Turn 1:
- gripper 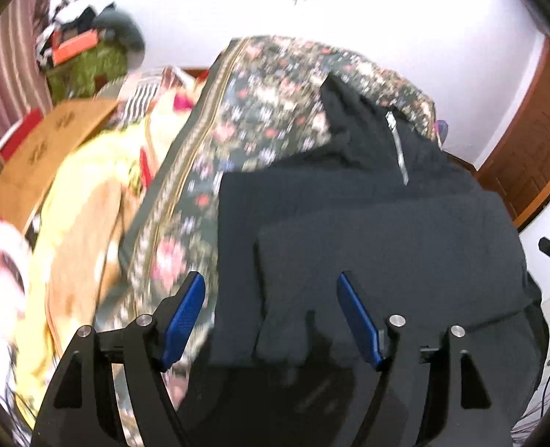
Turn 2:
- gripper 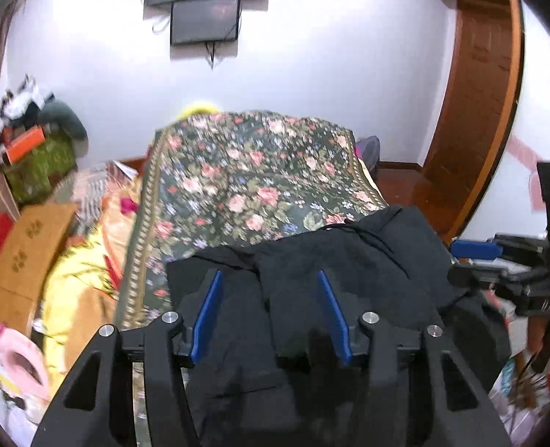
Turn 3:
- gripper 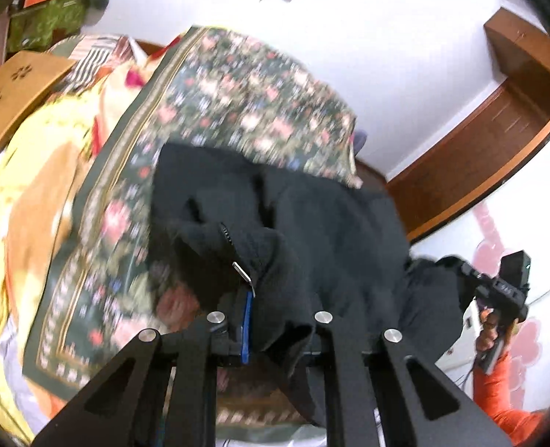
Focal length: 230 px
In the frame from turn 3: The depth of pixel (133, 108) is 35.9 cm.
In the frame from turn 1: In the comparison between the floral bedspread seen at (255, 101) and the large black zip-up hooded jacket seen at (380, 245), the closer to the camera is the large black zip-up hooded jacket.
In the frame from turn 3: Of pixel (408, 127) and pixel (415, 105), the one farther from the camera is pixel (408, 127).
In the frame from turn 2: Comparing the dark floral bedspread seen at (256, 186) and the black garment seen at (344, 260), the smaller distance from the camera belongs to the black garment.
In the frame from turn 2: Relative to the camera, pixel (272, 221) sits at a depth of 42.6 cm.
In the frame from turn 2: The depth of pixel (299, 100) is 138.8 cm.
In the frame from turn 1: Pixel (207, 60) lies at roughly 113.3 cm from the camera.
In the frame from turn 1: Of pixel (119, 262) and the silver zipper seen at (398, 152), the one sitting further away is the silver zipper seen at (398, 152).
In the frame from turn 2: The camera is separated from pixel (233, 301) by 31.8 cm.
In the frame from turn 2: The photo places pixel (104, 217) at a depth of 48.6 cm.
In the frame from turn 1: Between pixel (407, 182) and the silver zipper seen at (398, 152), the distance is 5.2 cm.
